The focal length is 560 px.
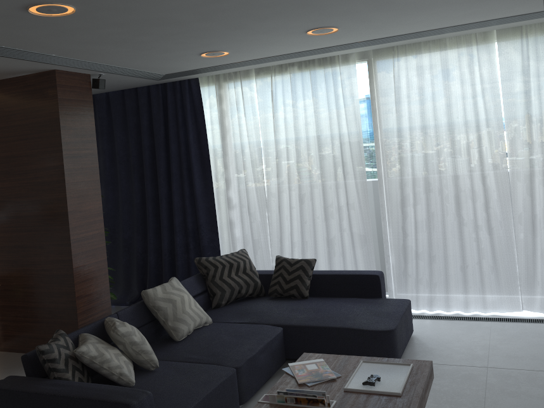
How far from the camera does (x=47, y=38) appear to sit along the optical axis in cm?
368

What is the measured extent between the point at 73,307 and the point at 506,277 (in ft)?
12.7

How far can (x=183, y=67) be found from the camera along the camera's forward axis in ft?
17.5

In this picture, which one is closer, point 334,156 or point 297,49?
point 297,49

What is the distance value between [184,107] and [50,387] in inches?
148

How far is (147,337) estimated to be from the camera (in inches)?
168

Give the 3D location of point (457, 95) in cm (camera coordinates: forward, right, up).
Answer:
(516, 172, 100)

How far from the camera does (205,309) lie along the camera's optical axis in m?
5.07

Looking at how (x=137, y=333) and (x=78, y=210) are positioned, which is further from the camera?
(x=78, y=210)

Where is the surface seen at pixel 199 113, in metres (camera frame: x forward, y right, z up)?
(6.15, -0.80, 1.00)

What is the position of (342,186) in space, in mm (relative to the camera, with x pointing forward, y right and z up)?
(5725, 723, 180)

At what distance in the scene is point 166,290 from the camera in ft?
14.4

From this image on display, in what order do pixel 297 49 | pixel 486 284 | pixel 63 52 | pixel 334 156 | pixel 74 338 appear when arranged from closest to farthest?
pixel 74 338 < pixel 63 52 < pixel 297 49 < pixel 486 284 < pixel 334 156

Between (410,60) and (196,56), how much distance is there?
204cm

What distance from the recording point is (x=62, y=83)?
192 inches

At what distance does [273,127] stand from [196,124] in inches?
35.9

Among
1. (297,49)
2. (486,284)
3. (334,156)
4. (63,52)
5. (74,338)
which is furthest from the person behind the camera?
(334,156)

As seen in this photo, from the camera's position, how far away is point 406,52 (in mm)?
5233

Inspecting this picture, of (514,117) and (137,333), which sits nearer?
(137,333)

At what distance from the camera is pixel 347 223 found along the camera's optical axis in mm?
5751

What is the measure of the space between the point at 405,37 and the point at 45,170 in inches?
134

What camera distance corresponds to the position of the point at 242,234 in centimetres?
617

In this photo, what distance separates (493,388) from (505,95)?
255cm
